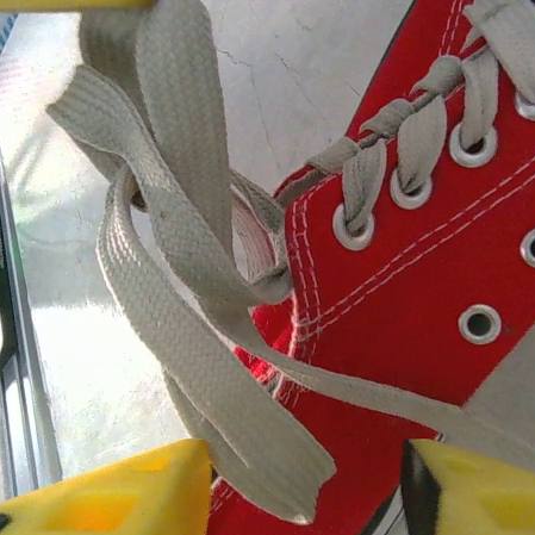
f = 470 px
Taken left-right from the claw, the shoe located at column 533, row 131 is located 4.4 cm right.
Going by the hand-eye camera, the hand must shift toward the shoe located at column 533, row 131 up.
In the gripper's forward direction, the gap from the tips to the shoe located at column 533, row 131 measures 2.7 cm.
